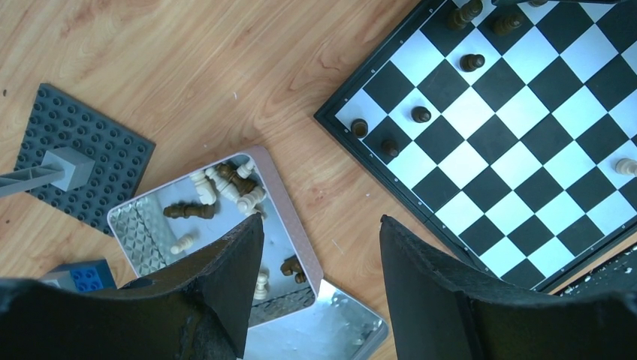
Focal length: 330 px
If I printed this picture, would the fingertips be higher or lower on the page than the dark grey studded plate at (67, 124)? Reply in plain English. The fingertips are lower in the picture.
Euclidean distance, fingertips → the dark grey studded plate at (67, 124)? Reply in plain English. The dark grey studded plate at (67, 124) is 34.3 centimetres away.
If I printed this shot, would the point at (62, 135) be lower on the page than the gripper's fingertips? No.
